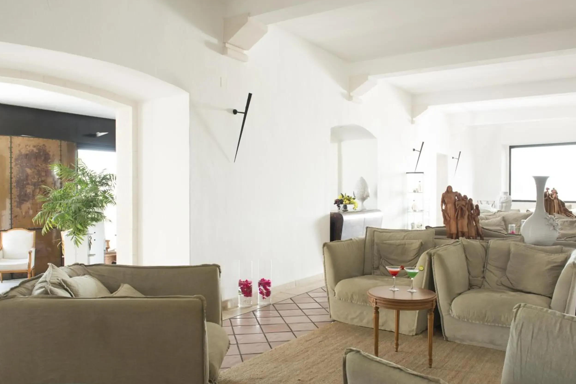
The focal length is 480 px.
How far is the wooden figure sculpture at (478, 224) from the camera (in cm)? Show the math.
Endpoints: (474, 204), (479, 239)
True size ≈ 36.8 cm
Apparent size = √((479 − 474)² + (239 − 204)²) = 35 px
Depth = focal length × true size / apparent size = 480 × 36.8 / 35 = 504.7 cm
